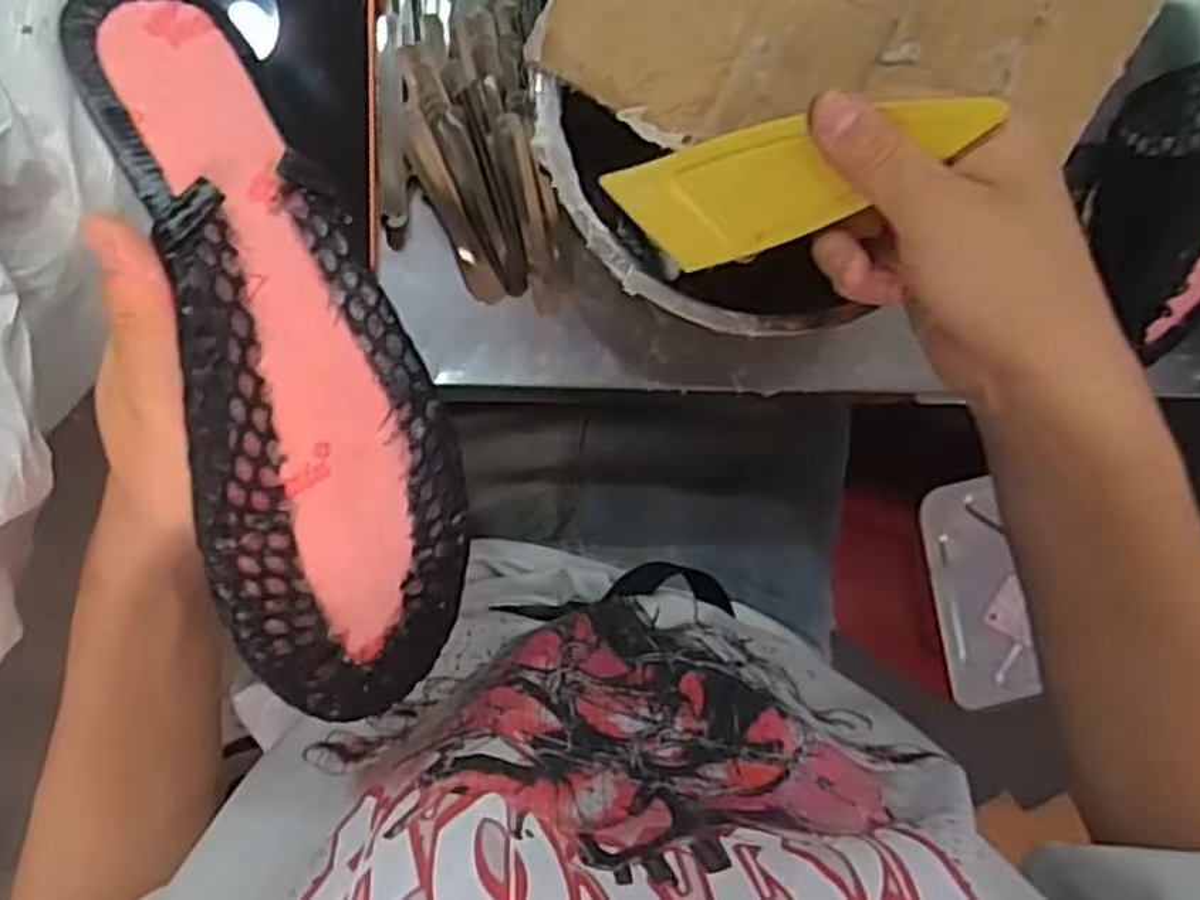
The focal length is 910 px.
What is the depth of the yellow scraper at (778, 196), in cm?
33.3
